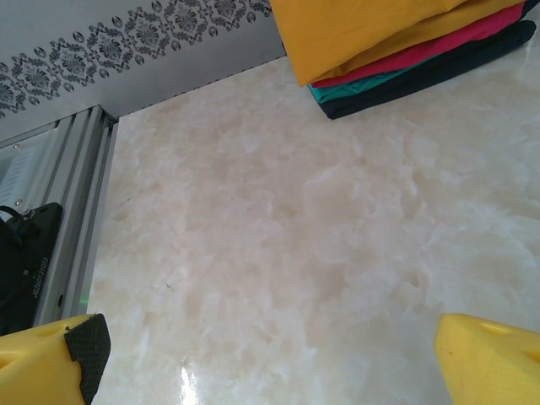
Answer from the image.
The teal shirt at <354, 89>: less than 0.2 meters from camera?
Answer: no
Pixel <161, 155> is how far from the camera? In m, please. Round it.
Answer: Maybe 0.40 meters.
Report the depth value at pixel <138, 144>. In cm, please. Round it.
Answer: Estimated at 43 centimeters.
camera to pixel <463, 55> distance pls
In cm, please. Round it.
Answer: I'd estimate 33 centimeters.
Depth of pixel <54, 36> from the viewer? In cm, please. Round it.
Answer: Depth: 45 centimeters.
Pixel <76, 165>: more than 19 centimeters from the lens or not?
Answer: yes
